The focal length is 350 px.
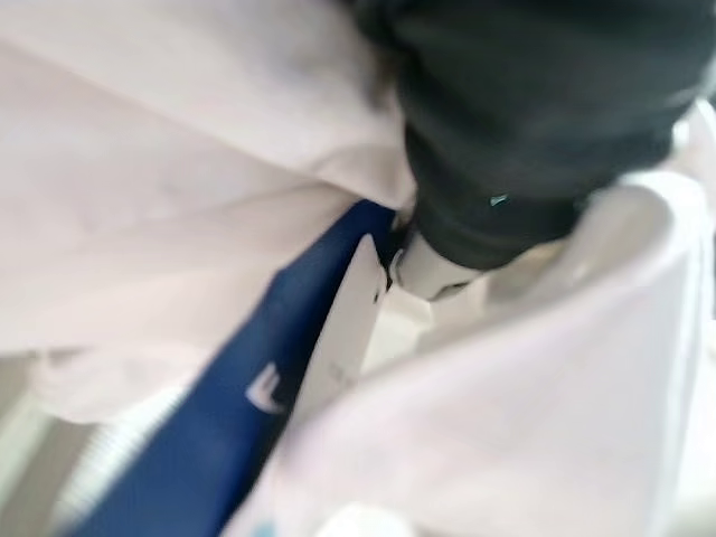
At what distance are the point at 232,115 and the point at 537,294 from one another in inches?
3.14

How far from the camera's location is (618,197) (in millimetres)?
76

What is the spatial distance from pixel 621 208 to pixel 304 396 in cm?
7.9

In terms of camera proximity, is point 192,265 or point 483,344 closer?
point 483,344

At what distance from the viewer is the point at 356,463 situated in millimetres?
87

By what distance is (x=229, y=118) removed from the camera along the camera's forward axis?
0.254 feet

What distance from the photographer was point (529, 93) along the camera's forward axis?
2.19 inches

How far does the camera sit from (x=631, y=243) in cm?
7.4

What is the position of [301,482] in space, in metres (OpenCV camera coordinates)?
(-0.014, 0.043, 0.076)

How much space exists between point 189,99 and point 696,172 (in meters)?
0.130

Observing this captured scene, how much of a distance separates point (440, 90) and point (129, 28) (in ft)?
0.209

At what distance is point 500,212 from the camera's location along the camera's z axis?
3.01 inches

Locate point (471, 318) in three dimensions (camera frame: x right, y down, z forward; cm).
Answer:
(3.5, 1.0, 11.6)

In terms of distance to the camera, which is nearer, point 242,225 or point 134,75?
point 134,75

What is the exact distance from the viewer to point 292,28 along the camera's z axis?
7.2 centimetres

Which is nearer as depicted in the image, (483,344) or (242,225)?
(483,344)

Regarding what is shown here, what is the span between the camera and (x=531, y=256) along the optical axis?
3.91 inches

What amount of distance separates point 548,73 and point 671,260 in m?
0.050

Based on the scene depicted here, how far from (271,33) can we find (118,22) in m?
0.030

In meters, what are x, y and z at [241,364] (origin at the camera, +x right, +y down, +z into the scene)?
(-0.024, 0.015, 0.067)

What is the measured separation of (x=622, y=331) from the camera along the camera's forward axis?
0.308 feet
